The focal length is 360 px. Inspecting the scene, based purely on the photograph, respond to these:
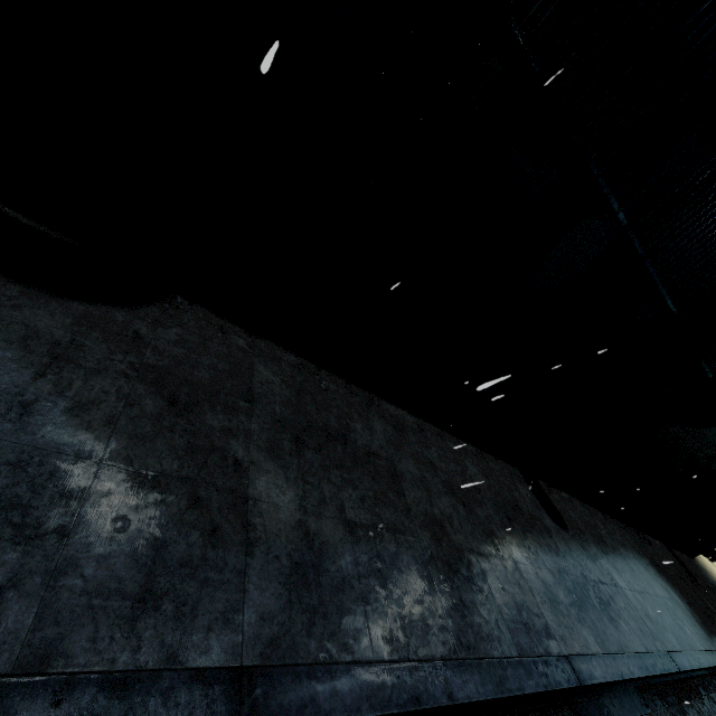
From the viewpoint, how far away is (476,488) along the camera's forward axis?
23.1 feet

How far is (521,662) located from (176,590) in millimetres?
4247

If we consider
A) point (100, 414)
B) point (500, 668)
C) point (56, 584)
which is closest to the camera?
point (56, 584)

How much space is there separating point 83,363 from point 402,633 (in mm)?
3927

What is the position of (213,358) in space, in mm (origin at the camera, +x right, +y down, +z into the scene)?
(-1807, 7, 4465)

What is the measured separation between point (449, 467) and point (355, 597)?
392cm

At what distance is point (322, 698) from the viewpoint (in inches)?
102

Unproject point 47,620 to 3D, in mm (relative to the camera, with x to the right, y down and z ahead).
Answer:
(-1712, 1447, 1975)

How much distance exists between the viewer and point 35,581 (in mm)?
2049

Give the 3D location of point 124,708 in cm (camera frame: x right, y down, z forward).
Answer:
(-125, 188, 192)

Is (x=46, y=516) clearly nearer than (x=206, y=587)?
Yes

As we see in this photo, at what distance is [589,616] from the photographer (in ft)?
21.0

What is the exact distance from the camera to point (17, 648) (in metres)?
1.84

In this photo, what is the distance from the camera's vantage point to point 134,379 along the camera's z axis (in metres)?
3.46

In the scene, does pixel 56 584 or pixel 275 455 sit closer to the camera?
pixel 56 584

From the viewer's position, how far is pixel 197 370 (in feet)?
13.5

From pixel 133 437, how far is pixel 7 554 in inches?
43.1

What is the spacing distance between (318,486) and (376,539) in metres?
0.92

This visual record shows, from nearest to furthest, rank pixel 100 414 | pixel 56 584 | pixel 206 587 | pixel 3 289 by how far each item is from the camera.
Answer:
pixel 56 584 < pixel 206 587 < pixel 100 414 < pixel 3 289

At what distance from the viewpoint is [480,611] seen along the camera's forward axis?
14.8 ft

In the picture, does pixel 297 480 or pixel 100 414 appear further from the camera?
pixel 297 480

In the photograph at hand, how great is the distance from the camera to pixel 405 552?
434 cm

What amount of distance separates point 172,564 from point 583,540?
10279 mm
